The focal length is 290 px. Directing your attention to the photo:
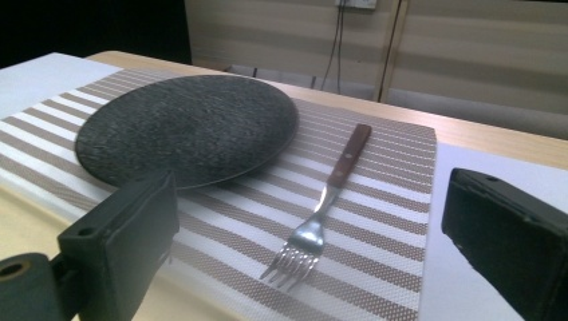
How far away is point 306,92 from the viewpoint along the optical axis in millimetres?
428

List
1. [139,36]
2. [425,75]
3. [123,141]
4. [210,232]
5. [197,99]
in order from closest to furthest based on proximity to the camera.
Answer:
1. [210,232]
2. [123,141]
3. [197,99]
4. [139,36]
5. [425,75]

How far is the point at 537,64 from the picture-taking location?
1.11m

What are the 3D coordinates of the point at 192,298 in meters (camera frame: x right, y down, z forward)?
(-0.050, 0.076, 0.159)

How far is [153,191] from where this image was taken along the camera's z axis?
0.08m

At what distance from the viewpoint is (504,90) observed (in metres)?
1.21

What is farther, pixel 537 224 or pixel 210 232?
pixel 210 232

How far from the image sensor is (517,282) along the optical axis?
0.07m

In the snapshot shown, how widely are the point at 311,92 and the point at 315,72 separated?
106.0cm

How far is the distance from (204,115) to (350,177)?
0.17 metres

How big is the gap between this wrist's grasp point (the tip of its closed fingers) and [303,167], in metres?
0.15

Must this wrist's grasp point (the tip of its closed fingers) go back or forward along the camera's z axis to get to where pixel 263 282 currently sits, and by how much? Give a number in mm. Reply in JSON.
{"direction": "forward", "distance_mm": 62}

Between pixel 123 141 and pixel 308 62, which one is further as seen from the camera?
pixel 308 62

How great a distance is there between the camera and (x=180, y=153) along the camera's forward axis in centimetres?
26.6

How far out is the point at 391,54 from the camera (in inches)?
50.87

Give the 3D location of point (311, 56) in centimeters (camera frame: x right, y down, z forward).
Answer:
(13.4, -49.5, 139.2)

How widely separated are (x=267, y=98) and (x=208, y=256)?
7.62 inches

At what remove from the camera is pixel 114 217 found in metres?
0.06

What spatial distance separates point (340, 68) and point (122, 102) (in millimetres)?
1216

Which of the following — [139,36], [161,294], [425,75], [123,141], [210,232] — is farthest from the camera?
[425,75]

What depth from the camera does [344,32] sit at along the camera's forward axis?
4.239 ft

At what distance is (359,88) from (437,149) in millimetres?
1196

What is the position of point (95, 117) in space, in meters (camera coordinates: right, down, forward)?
(-0.186, -0.043, 0.287)

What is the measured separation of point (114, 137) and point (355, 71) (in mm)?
1266

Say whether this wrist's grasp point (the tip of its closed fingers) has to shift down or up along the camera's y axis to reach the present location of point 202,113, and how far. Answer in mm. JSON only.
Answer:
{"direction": "up", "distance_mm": 59}

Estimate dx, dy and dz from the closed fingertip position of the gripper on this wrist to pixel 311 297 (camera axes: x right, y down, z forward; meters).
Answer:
(0.007, 0.073, 0.055)

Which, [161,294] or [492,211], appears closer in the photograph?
[492,211]
